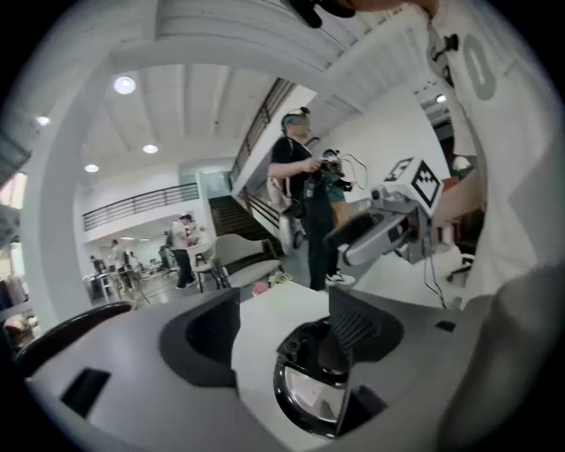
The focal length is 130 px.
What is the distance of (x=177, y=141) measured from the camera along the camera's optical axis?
14.721 ft

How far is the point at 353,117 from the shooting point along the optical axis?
208.6 cm

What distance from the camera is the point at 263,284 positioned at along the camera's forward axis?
45.1 centimetres

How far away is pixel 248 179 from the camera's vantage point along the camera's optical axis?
13.467 ft

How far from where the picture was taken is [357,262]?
0.142 m

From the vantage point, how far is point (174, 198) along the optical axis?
15.132ft

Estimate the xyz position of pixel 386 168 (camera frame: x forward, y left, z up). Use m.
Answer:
(1.966, -1.815, 1.029)

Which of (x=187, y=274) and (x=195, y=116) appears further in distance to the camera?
(x=195, y=116)

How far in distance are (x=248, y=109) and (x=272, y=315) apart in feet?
22.495

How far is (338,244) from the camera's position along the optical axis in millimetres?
216

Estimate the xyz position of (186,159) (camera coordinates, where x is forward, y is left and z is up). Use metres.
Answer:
(4.873, 4.496, 2.987)

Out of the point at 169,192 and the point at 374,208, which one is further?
the point at 169,192

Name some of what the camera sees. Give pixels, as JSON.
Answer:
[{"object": "lid", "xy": [311, 398]}]

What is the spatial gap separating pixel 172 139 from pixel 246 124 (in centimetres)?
357.8

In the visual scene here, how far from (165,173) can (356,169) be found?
22.958ft

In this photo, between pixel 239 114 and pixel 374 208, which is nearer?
pixel 374 208

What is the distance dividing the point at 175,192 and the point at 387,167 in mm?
7080

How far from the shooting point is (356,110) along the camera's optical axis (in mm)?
1993
